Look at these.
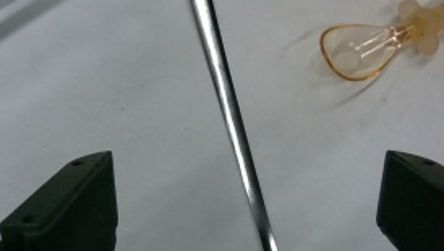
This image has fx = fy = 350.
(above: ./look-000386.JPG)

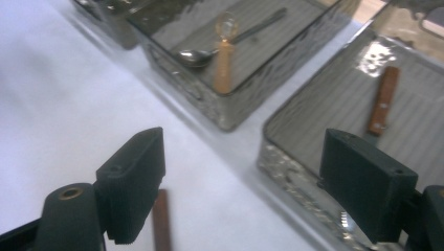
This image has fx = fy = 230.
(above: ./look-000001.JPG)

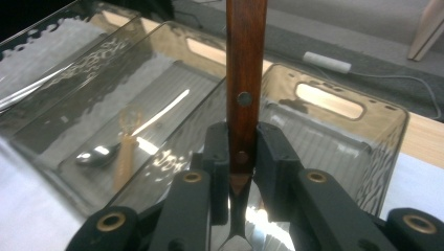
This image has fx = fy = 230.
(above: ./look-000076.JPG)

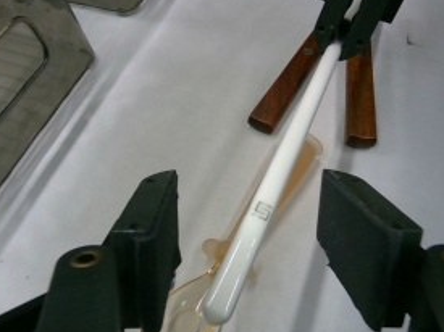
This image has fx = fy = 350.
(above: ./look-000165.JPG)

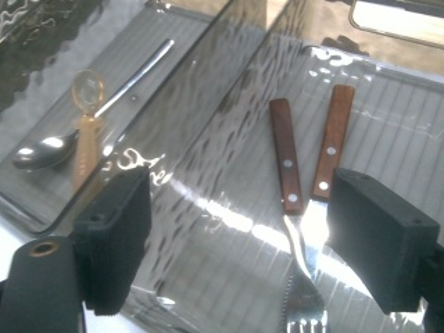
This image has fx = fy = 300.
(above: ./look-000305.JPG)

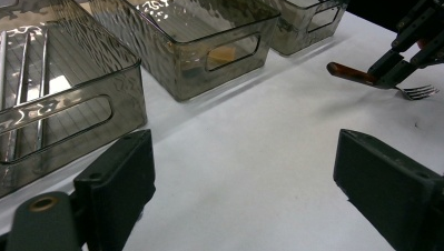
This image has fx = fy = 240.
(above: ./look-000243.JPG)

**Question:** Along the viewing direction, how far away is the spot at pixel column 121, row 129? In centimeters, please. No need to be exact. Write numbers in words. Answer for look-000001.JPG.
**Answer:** twenty-six centimetres

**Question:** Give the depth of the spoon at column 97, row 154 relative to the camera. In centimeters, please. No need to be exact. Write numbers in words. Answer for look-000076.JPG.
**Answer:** twenty-nine centimetres

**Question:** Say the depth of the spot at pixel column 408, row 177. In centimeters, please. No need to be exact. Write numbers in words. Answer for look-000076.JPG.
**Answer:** twenty-seven centimetres

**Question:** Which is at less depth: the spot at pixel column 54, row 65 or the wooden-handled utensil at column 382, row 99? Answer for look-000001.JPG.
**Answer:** the wooden-handled utensil at column 382, row 99

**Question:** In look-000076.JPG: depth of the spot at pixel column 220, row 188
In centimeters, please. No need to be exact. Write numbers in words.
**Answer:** seven centimetres

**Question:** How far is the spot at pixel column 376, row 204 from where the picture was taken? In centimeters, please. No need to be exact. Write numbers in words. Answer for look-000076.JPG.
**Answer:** nineteen centimetres

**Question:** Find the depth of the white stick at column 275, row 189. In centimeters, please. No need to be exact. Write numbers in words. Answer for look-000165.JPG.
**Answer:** twelve centimetres

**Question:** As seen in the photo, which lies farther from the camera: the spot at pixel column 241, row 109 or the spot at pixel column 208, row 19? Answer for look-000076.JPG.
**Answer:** the spot at pixel column 208, row 19

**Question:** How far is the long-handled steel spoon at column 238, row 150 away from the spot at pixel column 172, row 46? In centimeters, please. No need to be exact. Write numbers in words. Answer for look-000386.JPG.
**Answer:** six centimetres

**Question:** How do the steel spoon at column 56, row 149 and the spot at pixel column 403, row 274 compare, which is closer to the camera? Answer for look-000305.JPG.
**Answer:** the spot at pixel column 403, row 274

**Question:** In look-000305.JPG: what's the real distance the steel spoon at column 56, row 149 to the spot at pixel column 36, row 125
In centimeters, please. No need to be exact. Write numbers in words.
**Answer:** six centimetres

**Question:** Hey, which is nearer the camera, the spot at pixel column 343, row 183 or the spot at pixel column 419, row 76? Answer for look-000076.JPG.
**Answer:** the spot at pixel column 343, row 183

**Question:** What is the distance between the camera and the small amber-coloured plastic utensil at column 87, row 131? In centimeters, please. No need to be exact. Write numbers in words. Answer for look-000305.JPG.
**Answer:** twenty-six centimetres

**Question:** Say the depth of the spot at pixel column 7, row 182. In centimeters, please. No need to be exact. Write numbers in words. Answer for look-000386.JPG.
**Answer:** fourteen centimetres

